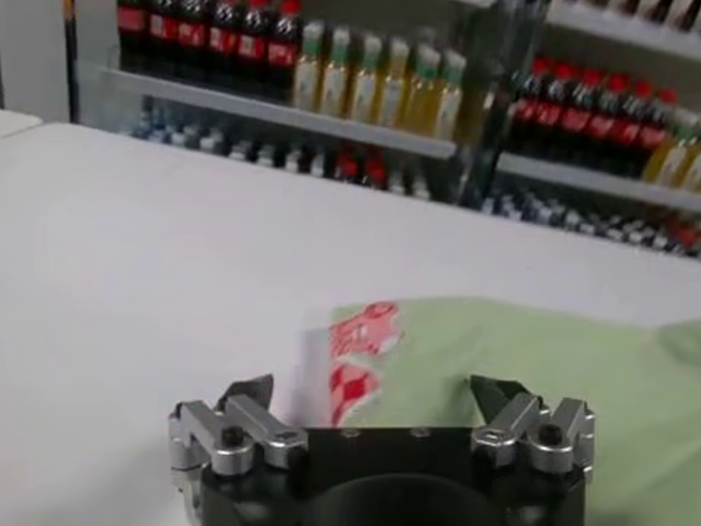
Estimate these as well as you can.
- Does the camera see pixel x=79, y=135 from a shorter distance than pixel x=41, y=108? Return a boolean.
- True
- Can you tell how far pixel x=636, y=35 is from the camera? [cm] Tell me briefly.
- Approximately 113 centimetres.
- Pixel x=675, y=63 is how far from the camera? [cm] Tell me briefly.
- 145 centimetres from the camera.
- Estimate how far from the lens pixel x=637, y=427 is. [cm] Tell me briefly.
- The camera is 31 centimetres from pixel x=637, y=427.
- I'd like to know the distance between pixel x=637, y=427 and pixel x=636, y=35. [cm] Tell me briefly.
- About 116 centimetres, straight-line.
